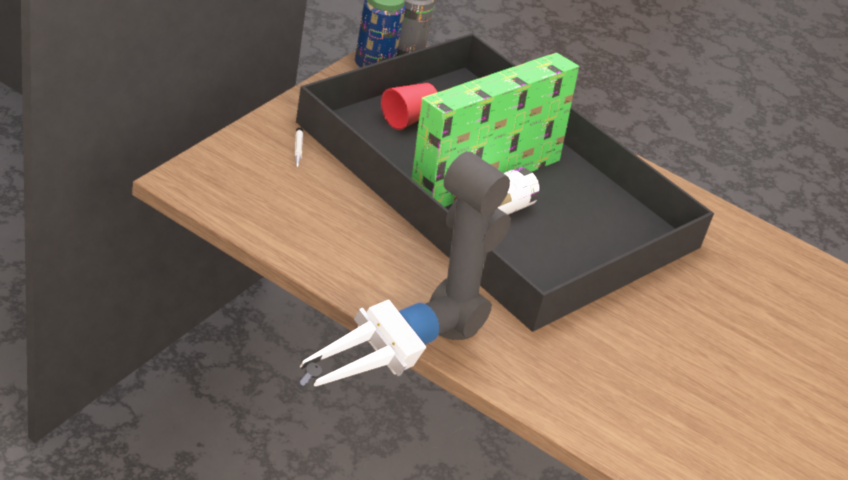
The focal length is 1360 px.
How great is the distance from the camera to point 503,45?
420.9 centimetres

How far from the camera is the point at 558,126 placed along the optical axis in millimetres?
2329

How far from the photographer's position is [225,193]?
2.167 meters

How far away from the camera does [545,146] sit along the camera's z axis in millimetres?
2334

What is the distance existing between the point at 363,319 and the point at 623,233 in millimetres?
594

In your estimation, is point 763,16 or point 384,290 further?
point 763,16

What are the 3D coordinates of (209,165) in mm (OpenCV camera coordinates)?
(-349, -121, 2215)

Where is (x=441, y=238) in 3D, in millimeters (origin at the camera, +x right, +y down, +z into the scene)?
(27, -2, 2138)

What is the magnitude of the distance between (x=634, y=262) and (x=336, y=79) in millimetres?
611

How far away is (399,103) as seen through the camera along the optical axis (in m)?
2.403

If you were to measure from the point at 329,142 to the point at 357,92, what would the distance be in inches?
6.14

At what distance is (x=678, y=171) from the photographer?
12.609 feet

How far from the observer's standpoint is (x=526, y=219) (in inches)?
88.42

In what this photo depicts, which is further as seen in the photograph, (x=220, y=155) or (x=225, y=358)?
(x=225, y=358)

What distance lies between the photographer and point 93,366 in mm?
2755

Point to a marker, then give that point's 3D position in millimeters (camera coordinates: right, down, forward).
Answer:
(298, 145), at (-210, -158, 2279)

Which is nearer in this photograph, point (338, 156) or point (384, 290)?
point (384, 290)

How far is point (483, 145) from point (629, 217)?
290 millimetres

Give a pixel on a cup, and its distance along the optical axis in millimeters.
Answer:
(404, 104), 2408 millimeters
